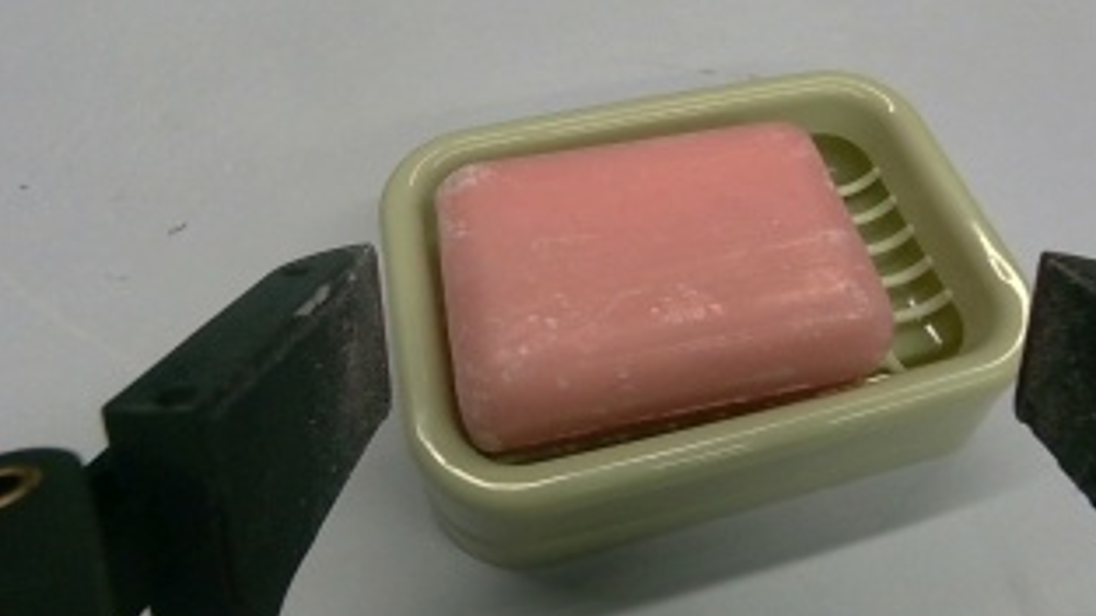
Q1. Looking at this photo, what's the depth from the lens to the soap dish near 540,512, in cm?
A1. It's about 12.5 cm away.

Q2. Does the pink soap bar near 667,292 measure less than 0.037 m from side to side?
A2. no

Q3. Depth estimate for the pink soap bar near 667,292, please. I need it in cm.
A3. 12.8 cm from the camera.

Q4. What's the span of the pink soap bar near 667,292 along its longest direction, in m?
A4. It's 0.074 m long.

